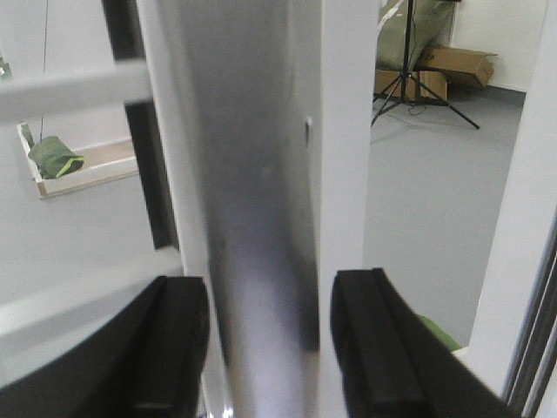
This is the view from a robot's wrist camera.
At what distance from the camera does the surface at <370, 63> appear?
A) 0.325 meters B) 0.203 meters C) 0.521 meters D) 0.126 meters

B)

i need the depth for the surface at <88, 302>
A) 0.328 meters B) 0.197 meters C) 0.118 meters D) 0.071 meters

B)

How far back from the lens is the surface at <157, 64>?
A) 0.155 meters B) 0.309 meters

A)

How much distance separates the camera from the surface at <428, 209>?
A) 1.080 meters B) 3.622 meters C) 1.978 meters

C)

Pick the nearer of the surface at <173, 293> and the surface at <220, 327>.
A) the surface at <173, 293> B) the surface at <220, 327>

A)

